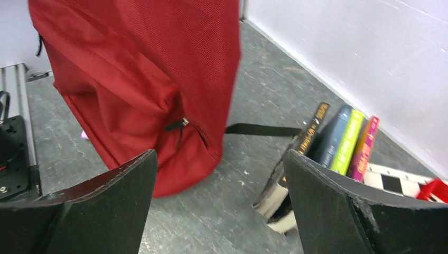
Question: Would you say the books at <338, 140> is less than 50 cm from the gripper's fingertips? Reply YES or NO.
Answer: YES

